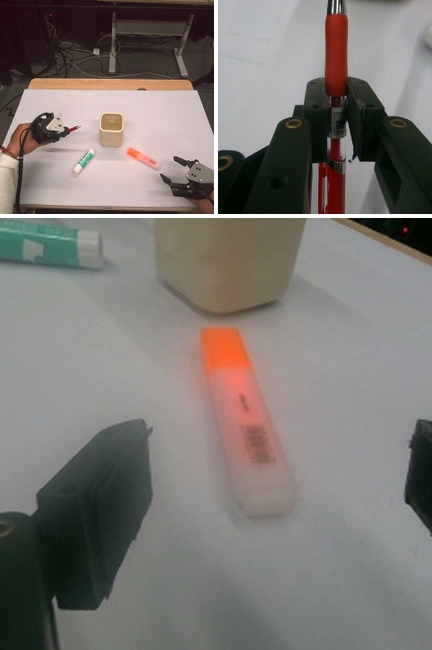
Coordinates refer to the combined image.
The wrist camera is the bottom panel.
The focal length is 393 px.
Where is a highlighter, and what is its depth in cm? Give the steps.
Location: (245, 422)
Endpoints: (218, 430), (267, 413)
Span in the image = √((267 − 218)² + (430 − 413)²) = 52 px
True span ≈ 2.4 cm
Distance from the camera = focal length × true span ÷ span in the image = 393 × 2.4 ÷ 52 = 18.1 cm
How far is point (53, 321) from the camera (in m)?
0.23
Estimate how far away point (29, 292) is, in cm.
24.9
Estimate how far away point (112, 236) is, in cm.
33.1
